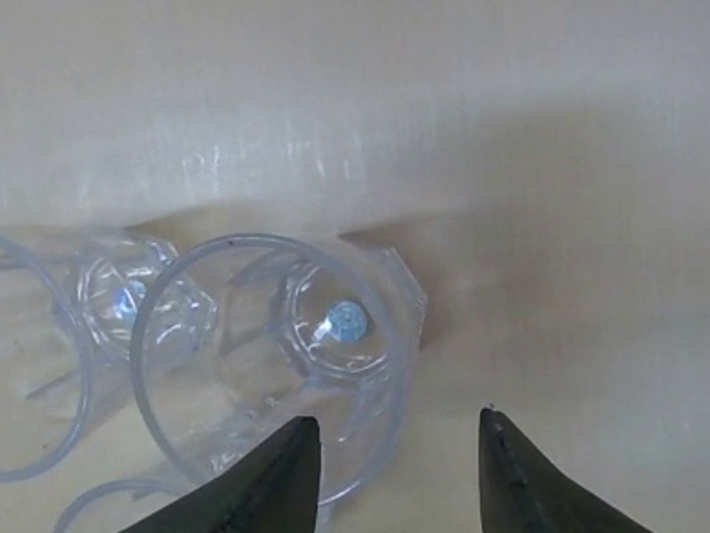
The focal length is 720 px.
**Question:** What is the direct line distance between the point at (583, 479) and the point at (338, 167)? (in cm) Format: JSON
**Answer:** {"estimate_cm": 12.0}

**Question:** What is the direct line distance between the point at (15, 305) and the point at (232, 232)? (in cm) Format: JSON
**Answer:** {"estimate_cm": 8.7}

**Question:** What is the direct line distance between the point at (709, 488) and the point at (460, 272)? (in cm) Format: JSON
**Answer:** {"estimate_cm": 9.9}

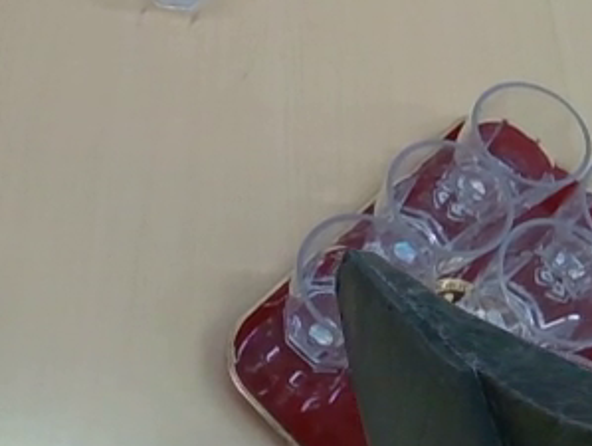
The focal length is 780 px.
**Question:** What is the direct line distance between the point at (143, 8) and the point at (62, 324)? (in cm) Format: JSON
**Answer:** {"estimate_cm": 21.7}

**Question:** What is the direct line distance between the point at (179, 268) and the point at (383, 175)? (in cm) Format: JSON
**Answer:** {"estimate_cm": 13.8}

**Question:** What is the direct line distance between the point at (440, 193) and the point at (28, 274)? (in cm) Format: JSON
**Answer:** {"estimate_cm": 23.4}

